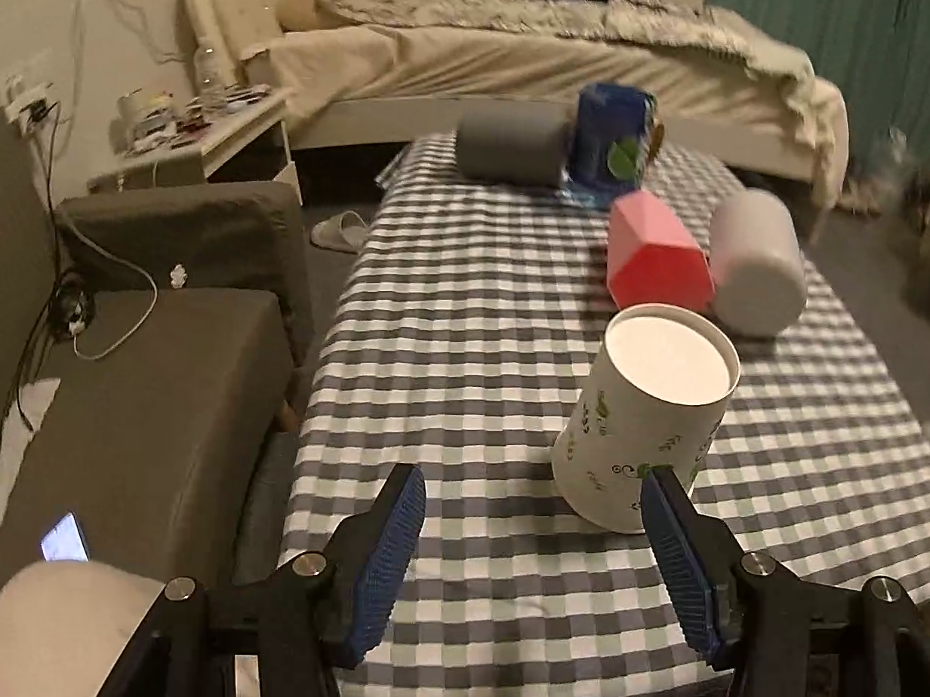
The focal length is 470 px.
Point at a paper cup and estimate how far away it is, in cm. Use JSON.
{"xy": [663, 376], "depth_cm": 15.5}
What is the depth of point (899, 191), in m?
1.844
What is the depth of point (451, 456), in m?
0.213
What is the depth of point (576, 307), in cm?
30.1
